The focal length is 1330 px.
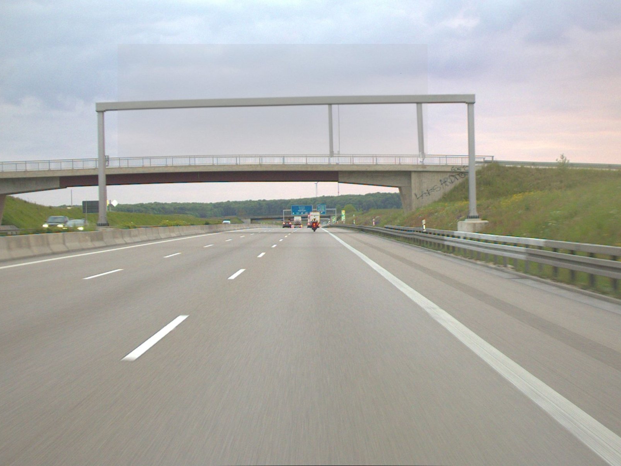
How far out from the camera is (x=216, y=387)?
11908mm

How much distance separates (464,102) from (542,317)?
178ft

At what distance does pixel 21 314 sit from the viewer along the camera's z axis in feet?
67.2

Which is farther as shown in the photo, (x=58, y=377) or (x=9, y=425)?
(x=58, y=377)

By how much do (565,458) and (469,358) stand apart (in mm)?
6004

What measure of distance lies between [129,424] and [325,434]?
1477mm

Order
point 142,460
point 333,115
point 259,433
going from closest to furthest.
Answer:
point 142,460, point 259,433, point 333,115

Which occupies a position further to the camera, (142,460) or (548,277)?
(548,277)

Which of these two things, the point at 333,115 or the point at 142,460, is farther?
the point at 333,115

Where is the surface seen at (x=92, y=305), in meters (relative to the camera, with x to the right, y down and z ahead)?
(-3.62, 1.20, 22.21)

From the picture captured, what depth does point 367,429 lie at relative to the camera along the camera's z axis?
9.54 metres

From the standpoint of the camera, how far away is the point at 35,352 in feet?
48.7

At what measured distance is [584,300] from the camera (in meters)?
24.1

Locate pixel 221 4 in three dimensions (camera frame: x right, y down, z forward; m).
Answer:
(-4.87, -12.41, 72.73)

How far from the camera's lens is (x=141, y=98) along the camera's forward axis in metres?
73.2

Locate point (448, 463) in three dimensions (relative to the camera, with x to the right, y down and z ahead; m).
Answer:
(0.85, 1.41, 8.21)

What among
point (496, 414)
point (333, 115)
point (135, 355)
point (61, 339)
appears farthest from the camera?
point (333, 115)

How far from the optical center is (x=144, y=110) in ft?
240

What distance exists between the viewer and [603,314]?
20655mm

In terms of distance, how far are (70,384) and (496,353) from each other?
5.10m

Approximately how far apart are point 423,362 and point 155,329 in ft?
16.4

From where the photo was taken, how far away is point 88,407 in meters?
10.6

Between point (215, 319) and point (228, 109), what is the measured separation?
2149 inches
